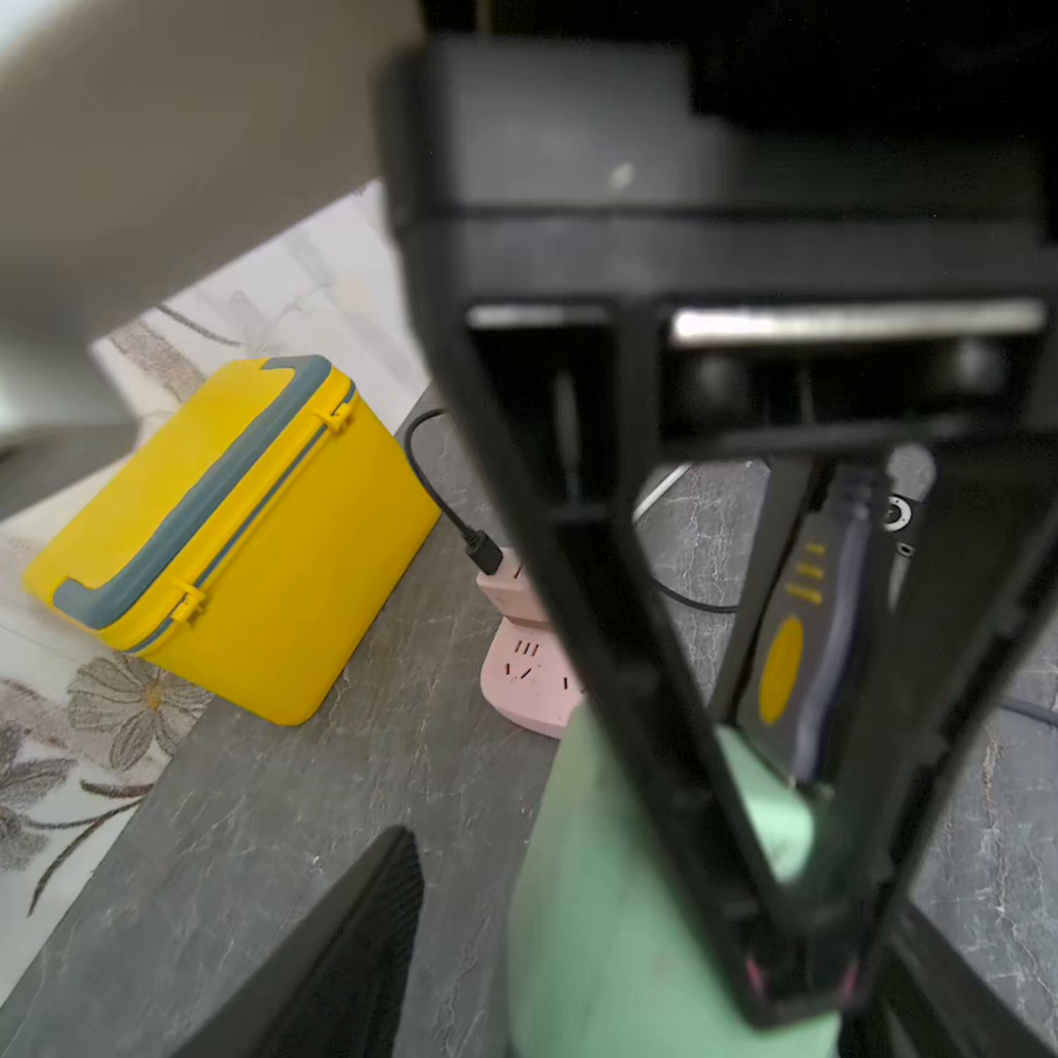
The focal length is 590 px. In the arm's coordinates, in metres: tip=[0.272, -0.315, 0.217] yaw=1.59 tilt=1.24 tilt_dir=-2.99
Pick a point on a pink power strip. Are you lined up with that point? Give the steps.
Pink power strip: pixel (529, 681)
Where the gripper would land if it went straight down: (799, 1005)
Error right in the image ≈ -0.116 m
Error up in the image ≈ 0.141 m
Image right, in the arm's axes = (cos(yaw), sin(yaw)) = (cos(1.59), sin(1.59)) = (-0.019, 1.000)
Image up, in the arm's axes = (-sin(yaw), cos(yaw)) = (-1.000, -0.019)
Move = error right × image right + error up × image up = -0.116 × (-0.019, 1.000) + 0.141 × (-1.000, -0.019) = (-0.139, -0.119) m
New position = tip + move = (0.272, -0.315) + (-0.139, -0.119) = (0.133, -0.434) m
Length of the move = √((-0.139)² + (-0.119)²) = 0.183 m
Lined up (within 0.02 m)? 0.183 ≥ 0.02, so no
